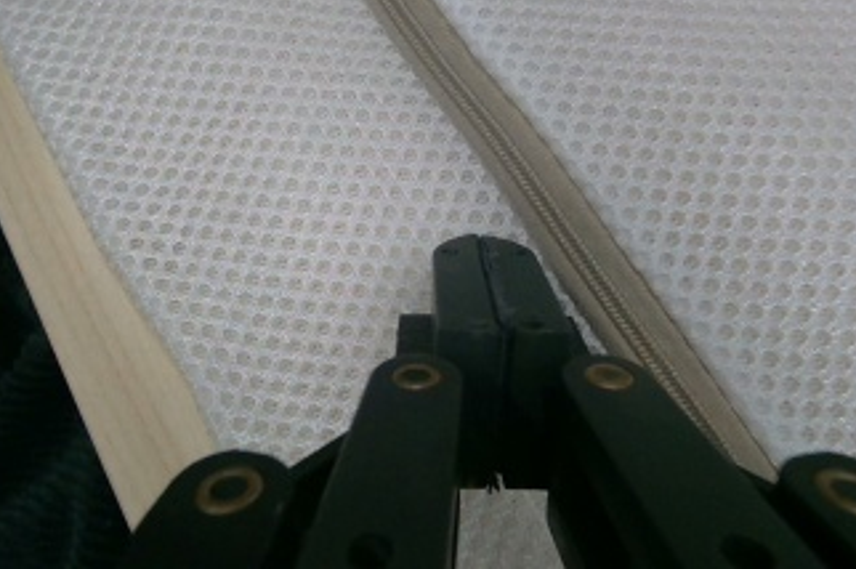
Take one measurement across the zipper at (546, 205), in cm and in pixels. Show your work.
Physical size ≈ 1.2 cm
Edge pixels: (525, 221), (575, 185)
Size in pixels = sqrt((575 - 525)^2 + (221 - 185)^2) = 62 px
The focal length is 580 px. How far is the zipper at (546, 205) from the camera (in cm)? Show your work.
Distance = focal length * physical size / size in pixels = 580 * 1.2 / 62 = 11.2 cm
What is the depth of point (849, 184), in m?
0.111
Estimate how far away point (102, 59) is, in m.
0.133
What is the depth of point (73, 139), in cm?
13.0
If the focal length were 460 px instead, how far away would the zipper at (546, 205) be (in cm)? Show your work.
Distance = focal length * physical size / size in pixels = 460 * 1.2 / 62 = 8.9 cm
